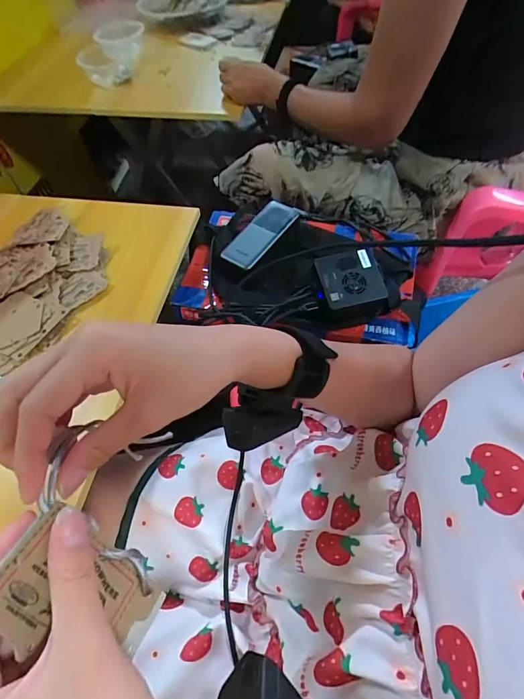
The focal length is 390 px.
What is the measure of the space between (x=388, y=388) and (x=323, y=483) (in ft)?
0.360

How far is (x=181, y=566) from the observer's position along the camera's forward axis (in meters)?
0.415

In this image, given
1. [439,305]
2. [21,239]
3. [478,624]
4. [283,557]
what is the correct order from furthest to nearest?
[439,305] → [21,239] → [283,557] → [478,624]

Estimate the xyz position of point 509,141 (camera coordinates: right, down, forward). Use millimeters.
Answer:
(411, -344, 642)

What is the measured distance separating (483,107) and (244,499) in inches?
26.29

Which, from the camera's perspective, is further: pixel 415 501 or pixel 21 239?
pixel 21 239

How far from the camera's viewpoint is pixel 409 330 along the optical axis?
20.47 inches

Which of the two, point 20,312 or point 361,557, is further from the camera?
point 20,312

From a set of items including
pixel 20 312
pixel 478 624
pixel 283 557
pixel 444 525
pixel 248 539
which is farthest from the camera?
pixel 20 312

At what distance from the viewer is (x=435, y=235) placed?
2.272 ft

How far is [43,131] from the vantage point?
124.3cm

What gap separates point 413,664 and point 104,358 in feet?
0.819

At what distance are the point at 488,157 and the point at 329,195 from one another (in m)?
0.273

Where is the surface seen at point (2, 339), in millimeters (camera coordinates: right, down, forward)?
(-301, -11, 449)

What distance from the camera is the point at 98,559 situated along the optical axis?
19.0 centimetres

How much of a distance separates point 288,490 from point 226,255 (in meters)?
0.324

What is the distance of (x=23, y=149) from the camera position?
1.344 m

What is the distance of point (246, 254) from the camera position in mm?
538

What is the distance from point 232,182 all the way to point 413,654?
70.4 cm

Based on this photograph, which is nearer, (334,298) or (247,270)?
(334,298)

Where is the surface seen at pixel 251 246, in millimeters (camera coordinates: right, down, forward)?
(-15, -145, 545)

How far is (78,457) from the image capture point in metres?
0.191

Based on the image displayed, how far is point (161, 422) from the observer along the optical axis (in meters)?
0.204
